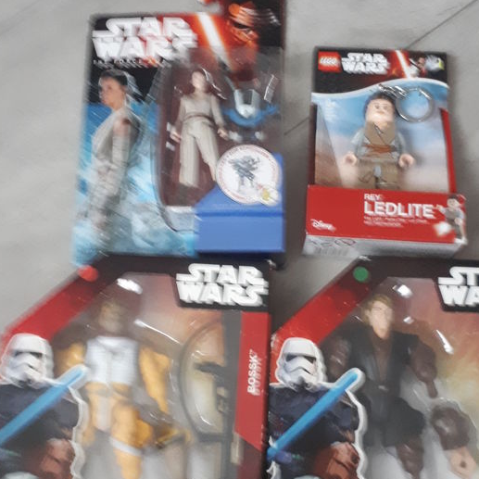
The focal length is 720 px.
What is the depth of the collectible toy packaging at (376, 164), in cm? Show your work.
Opposite edges: (384, 48), (384, 254)
True size ≈ 13.7 cm
Size in the image = 254 − 48 = 206 px
Distance = focal length × true size / size in the image = 720 × 13.7 / 206 = 47.9 cm
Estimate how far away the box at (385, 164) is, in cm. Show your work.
Opposite edges: (385, 49), (385, 253)
True size ≈ 13.6 cm
Size in the image = 253 − 49 = 204 px
Distance = focal length × true size / size in the image = 720 × 13.6 / 204 = 48.0 cm
